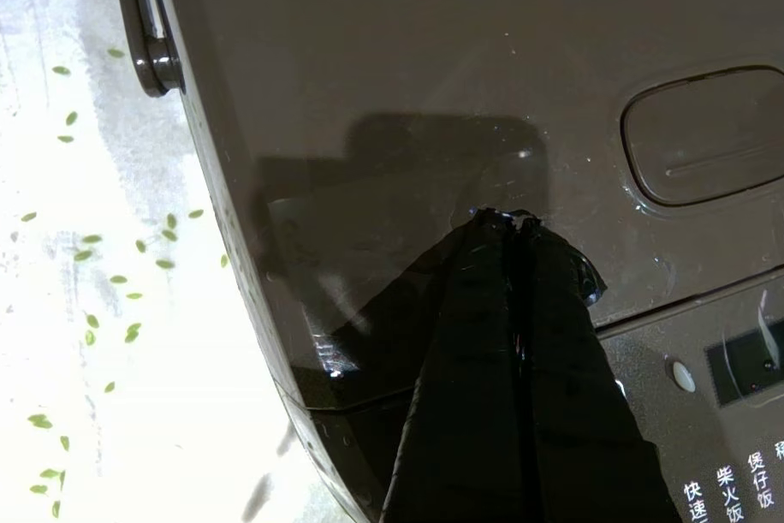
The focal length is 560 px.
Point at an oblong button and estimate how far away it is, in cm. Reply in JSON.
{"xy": [716, 135], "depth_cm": 14.0}
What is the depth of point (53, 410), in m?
0.28
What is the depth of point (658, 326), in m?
0.13
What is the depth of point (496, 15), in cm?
13.0
